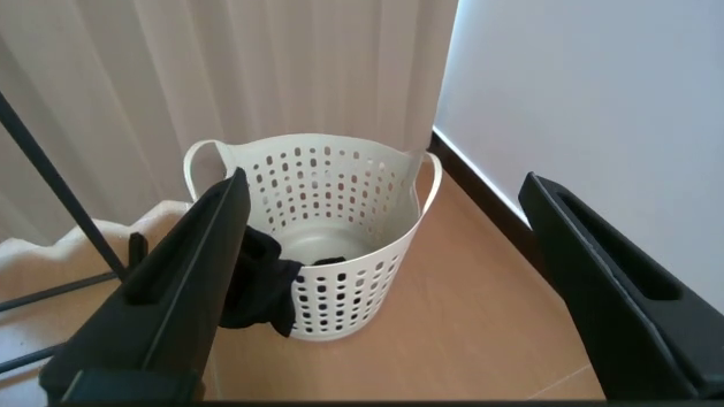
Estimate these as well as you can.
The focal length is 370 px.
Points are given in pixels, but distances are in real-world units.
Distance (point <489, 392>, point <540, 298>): 292 mm
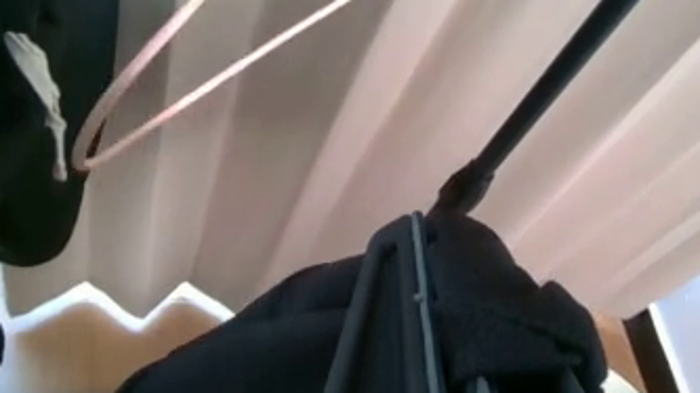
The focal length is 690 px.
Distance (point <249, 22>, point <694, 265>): 1159 mm
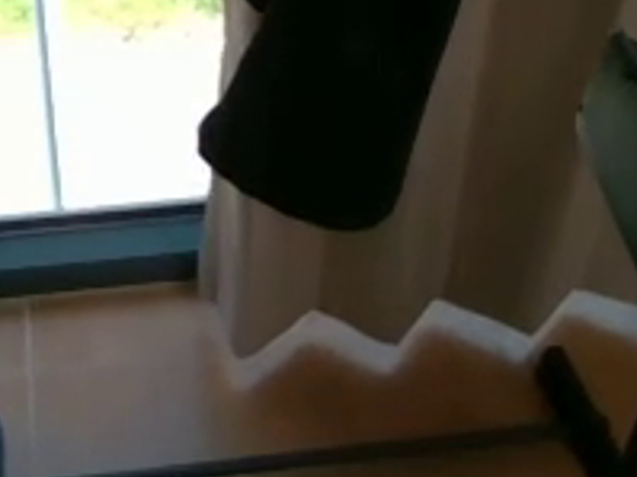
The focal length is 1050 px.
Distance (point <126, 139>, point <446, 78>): 468 mm
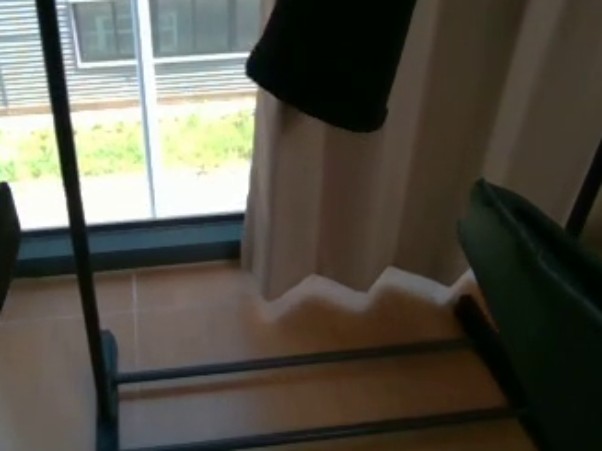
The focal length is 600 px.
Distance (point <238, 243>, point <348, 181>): 332 mm
